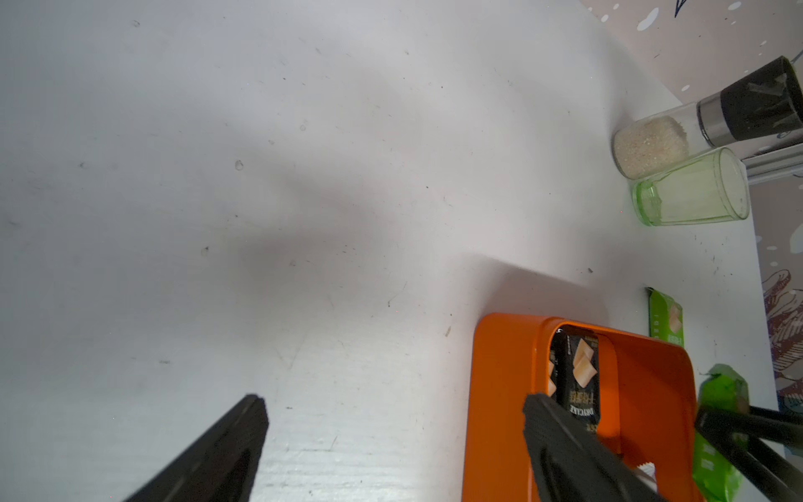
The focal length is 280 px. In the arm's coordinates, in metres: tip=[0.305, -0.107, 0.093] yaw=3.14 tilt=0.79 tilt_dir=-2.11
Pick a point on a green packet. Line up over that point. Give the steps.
Green packet: at (665, 309)
Where the gripper would land: (334, 362)
Error right in the image ≈ 0.371 m
Error up in the image ≈ 0.024 m
Image right, in the arm's axes = (cos(yaw), sin(yaw)) = (cos(3.14), sin(3.14)) = (-1.000, 0.002)
Image up, in the arm's axes = (-sin(yaw), cos(yaw)) = (-0.002, -1.000)
Move = error right × image right + error up × image up = 0.371 × (-1.000, 0.002) + 0.024 × (-0.002, -1.000) = (-0.371, -0.023) m
Target = tip + move = (0.305, -0.107) + (-0.371, -0.023) = (-0.066, -0.130) m
Distance to move = √((-0.371)² + (-0.023)²) = 0.372 m
Already lined up (within 0.02 m)? 0.372 ≥ 0.02, so no
